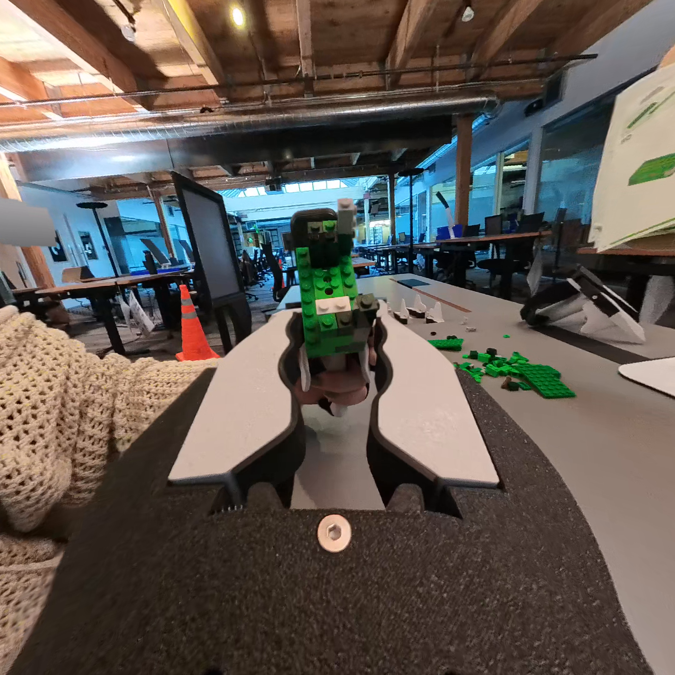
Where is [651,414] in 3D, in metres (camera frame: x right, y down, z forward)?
(0.308, 0.075, 0.278)

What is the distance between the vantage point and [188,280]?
386.4 cm

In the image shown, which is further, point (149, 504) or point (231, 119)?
point (231, 119)

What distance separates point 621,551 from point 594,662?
0.20 metres

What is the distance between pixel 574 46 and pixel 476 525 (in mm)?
6371

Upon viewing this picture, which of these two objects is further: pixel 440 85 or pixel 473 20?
pixel 440 85

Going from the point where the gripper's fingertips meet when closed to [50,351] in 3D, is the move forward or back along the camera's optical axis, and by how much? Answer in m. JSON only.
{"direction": "forward", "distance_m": 0.111}

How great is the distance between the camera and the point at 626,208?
1.000 feet

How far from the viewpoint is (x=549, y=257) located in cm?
388.2

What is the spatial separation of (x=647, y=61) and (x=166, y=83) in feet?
19.33

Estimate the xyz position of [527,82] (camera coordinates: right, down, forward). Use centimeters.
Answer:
(295.2, -397.6, 440.8)

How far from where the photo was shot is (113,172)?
4.52 m

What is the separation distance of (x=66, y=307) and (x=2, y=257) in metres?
1.00

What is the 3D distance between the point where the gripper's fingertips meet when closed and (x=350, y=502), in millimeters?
155

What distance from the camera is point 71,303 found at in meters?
4.87

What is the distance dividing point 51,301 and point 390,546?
5.93 m

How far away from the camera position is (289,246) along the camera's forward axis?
14.281 ft

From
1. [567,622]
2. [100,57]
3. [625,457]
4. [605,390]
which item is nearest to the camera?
[567,622]

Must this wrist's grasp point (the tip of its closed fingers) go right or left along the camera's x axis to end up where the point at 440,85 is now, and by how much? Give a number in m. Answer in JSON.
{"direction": "right", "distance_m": 1.565}

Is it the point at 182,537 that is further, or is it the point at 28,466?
the point at 28,466

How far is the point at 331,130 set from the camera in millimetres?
4515

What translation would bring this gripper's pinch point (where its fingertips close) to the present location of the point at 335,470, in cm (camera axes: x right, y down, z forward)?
(-0.2, 12.6, 10.5)

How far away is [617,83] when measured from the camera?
135.98 inches

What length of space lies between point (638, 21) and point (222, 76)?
4.92 meters

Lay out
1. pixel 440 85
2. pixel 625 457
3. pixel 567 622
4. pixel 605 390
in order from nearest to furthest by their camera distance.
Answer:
pixel 567 622 < pixel 625 457 < pixel 605 390 < pixel 440 85

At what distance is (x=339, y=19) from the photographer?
3.28 metres

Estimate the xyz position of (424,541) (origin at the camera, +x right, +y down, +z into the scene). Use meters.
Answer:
(0.015, 0.035, 0.048)
